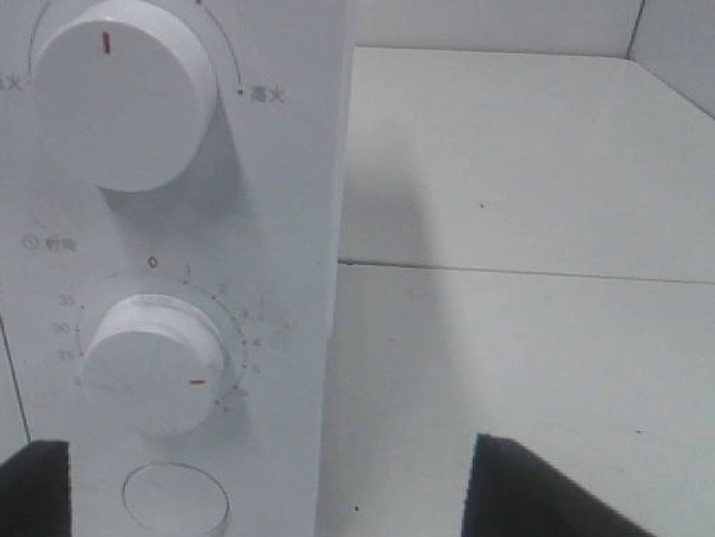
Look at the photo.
<question>Is the knob at (124, 80) farther left than the robot hand?</question>
<answer>yes</answer>
<question>Tell me if the microwave at (81, 194) is on the left or right side of the fingertips as seen in the image.</question>
<answer>left</answer>
<question>in the photo, which way should the gripper shift sideways to get out of the way of the round button at (172, 498)?</question>
<answer>right</answer>
<question>Does the round button at (172, 498) need to move down or up in the image so that it reaches the knob at (124, 80)?</question>
<answer>up</answer>
<question>Hey, if I want the gripper to keep clear of the microwave at (81, 194), should it head down or up in the picture?</question>
<answer>down</answer>
<question>Is the round button at (172, 498) farther from the camera or closer to it than the knob at (124, 80)?</question>
<answer>farther</answer>
